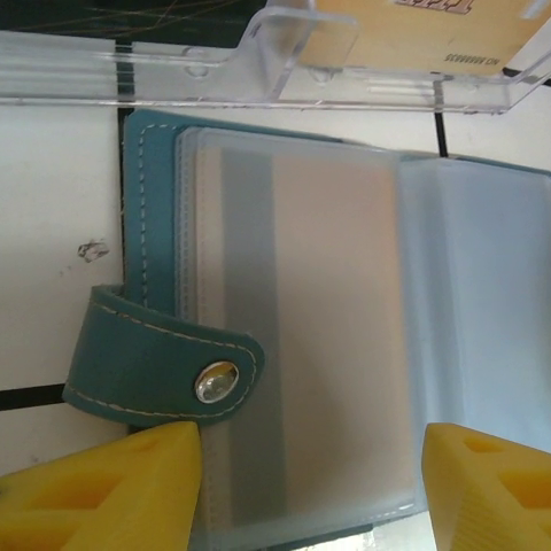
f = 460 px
If a robot asked for the leftmost of the pale credit card at <318, 332> and the tan card at <435, 29> picked the pale credit card at <318, 332>, did it make a mistake? no
To make the tan card at <435, 29> bump the snap strap at <160, 363> by a sideways shove, should the shove go rightward or leftward, as the camera sees it? leftward
If y coordinates were measured upward from the bottom edge of the photo, which of the pale credit card at <318, 332> or the tan card at <435, 29> would have the smaller y? the pale credit card
To grab the snap strap at <160, 363> from the side while staying clear of the pale credit card at <318, 332>, approach from its left or right side, camera's view? left
In standard image coordinates, where y grows downward, which of the tan card at <435, 29> or the snap strap at <160, 363> has the smaller y value? the tan card
